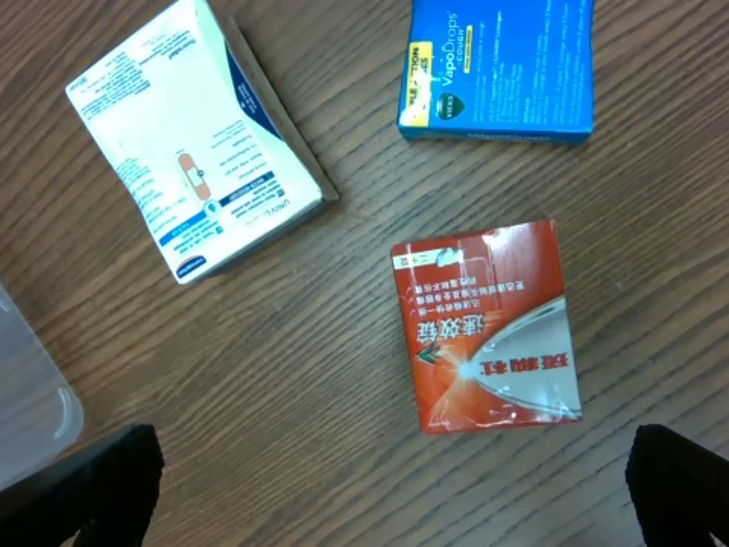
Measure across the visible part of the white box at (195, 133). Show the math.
Actual span ≈ 10.9 cm
Endpoints: (135, 32), (259, 240)
Apparent span = √((259 - 135)² + (240 - 32)²) = 242 px
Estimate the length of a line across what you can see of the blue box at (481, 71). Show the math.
Actual span ≈ 7.6 cm
Endpoints: (404, 71), (591, 71)
Apparent span = 591 - 404 = 187 px
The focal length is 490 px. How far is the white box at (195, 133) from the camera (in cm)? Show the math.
Distance = focal length · actual span / apparent span = 490 · 10.9 / 242 = 22.1 cm
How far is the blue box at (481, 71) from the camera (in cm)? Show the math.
Distance = focal length · actual span / apparent span = 490 · 7.6 / 187 = 19.9 cm
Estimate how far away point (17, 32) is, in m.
0.273
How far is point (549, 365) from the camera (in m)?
0.210
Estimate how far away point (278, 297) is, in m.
0.259
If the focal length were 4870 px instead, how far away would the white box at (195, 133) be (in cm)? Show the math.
Distance = focal length · actual span / apparent span = 4870 · 10.9 / 242 = 219.4 cm
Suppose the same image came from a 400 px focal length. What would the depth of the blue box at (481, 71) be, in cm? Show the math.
Distance = focal length · actual span / apparent span = 400 · 7.6 / 187 = 16.3 cm
